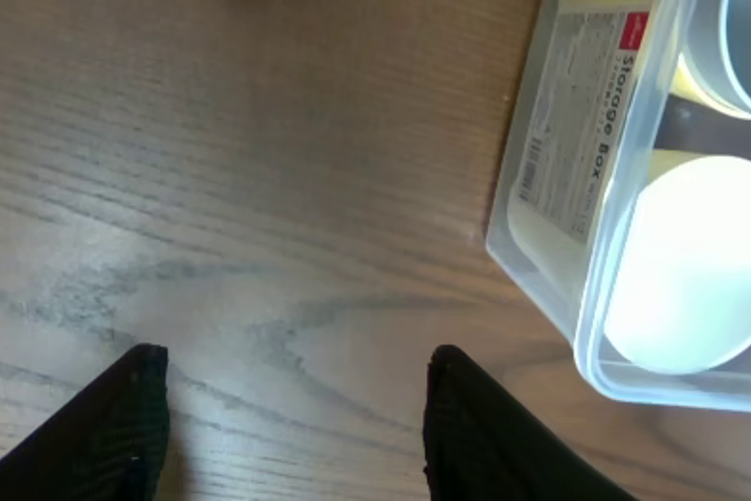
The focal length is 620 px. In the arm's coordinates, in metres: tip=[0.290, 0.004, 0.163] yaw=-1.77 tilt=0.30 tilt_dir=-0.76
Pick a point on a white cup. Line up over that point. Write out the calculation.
White cup: pixel (708, 271)
Spot straight below the gripper: (218, 159)
Gap right in the image ~ 0.160 m
Gap up in the image ~ -0.024 m
Image right, in the arm's axes = (cos(yaw), sin(yaw)) = (cos(-1.77), sin(-1.77)) = (-0.198, -0.980)
Image up, in the arm's axes = (-sin(yaw), cos(yaw)) = (0.980, -0.198)
Move = gap right * image right + gap up * image up = 0.160 * (-0.198, -0.980) + (-0.024) * (0.980, -0.198) = (-0.055, -0.152) m
New position = tip + move = (0.290, 0.004) + (-0.055, -0.152) = (0.235, -0.148) m
Distance to move = sqrt((-0.055)**2 + (-0.152)**2) = 0.162 m
Lined up already (within 0.02 m)? 0.162 >= 0.02, so no
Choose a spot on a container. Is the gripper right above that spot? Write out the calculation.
Container: pixel (597, 101)
Spot straight below the gripper: (218, 159)
Gap right in the image ~ 0.122 m
Gap up in the image ~ 0.032 m
Image right, in the arm's axes = (cos(yaw), sin(yaw)) = (cos(-1.77), sin(-1.77)) = (-0.198, -0.980)
Image up, in the arm's axes = (-sin(yaw), cos(yaw)) = (0.980, -0.198)
Move = gap right * image right + gap up * image up = 0.122 * (-0.198, -0.980) + 0.032 * (0.980, -0.198) = (0.007, -0.126) m
New position = tip + move = (0.290, 0.004) + (0.007, -0.126) = (0.297, -0.122) m
Distance to move = sqrt(0.007**2 + (-0.126)**2) = 0.126 m
Lined up (within 0.02 m)? 0.126 >= 0.02, so no
